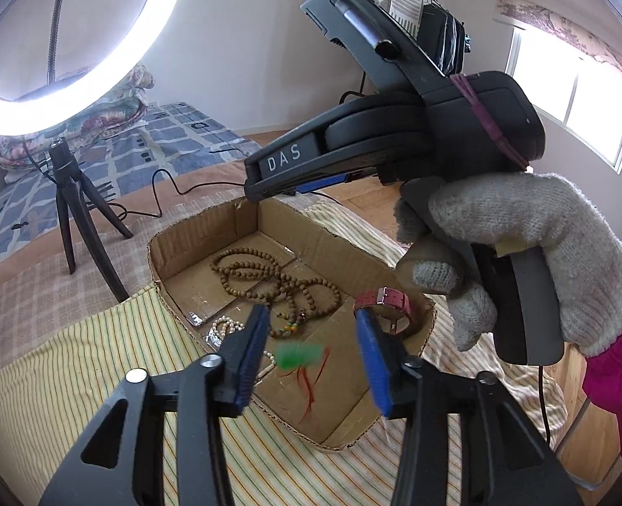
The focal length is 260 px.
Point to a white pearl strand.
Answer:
(226, 328)

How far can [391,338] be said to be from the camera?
9.3 centimetres

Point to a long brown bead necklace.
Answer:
[268, 280]

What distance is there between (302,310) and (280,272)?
6.0 cm

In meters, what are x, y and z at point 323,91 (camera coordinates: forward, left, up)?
(1.748, -0.098, 1.281)

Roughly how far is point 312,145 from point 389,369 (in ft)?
0.26

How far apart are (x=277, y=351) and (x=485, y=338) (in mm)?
266

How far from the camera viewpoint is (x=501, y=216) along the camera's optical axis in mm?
60

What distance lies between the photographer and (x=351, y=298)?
286 millimetres

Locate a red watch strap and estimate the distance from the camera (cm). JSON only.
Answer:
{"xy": [386, 300], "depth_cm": 21.7}

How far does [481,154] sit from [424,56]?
4.0cm

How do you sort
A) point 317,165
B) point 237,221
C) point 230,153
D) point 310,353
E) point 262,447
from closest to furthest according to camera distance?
point 317,165 < point 262,447 < point 310,353 < point 237,221 < point 230,153

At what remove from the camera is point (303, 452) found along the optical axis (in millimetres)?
167

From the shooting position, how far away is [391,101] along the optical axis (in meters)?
0.07

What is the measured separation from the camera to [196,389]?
61 millimetres

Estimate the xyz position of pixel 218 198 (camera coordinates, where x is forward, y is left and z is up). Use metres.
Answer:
(0.411, 0.158, 0.092)

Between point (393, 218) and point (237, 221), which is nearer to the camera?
point (237, 221)

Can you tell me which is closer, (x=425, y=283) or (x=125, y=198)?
(x=425, y=283)

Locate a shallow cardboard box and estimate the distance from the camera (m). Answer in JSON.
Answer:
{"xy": [342, 251], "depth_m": 0.279}

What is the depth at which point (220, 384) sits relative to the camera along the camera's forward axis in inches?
2.71

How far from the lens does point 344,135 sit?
0.07 meters
